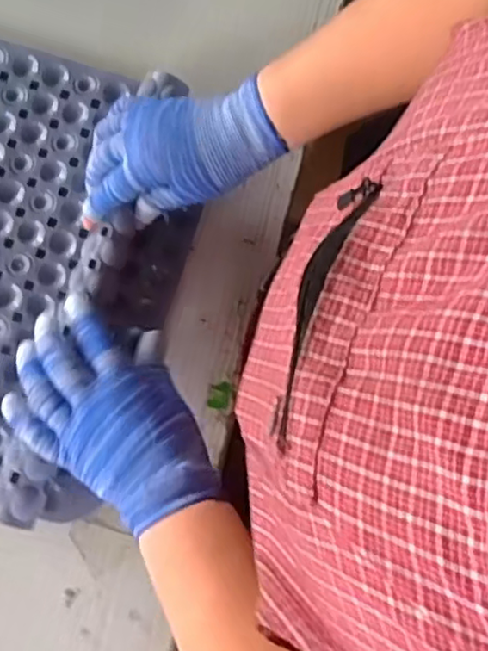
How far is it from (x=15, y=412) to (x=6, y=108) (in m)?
0.263

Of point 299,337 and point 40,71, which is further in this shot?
point 40,71

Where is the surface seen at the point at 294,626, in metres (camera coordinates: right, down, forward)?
(0.018, 0.123, 0.294)

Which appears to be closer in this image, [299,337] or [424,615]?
[424,615]

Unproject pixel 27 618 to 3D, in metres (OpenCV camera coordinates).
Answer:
(-0.171, 0.224, 0.509)

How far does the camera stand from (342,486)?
25.0 cm

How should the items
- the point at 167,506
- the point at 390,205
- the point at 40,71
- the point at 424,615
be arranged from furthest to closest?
the point at 40,71, the point at 167,506, the point at 390,205, the point at 424,615

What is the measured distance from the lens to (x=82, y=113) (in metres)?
0.524

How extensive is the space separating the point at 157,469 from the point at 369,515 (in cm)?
21.1

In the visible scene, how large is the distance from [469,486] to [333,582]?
73 mm

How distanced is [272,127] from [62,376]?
8.77 inches

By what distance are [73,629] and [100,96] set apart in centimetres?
42.9

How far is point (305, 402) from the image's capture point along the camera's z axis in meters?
0.274

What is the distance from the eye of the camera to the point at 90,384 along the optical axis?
431 millimetres

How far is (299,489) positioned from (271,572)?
0.088 m

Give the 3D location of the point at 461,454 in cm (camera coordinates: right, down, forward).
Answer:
(6.4, 3.8, 21.8)

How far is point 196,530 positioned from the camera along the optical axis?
411 millimetres

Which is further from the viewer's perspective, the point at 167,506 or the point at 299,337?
the point at 167,506

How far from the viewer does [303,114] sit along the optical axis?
0.430 metres

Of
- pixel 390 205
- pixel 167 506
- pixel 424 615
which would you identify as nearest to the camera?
pixel 424 615

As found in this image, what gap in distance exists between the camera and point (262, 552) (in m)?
0.356

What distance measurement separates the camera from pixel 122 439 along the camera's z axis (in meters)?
0.424

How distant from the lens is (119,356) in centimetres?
44.4
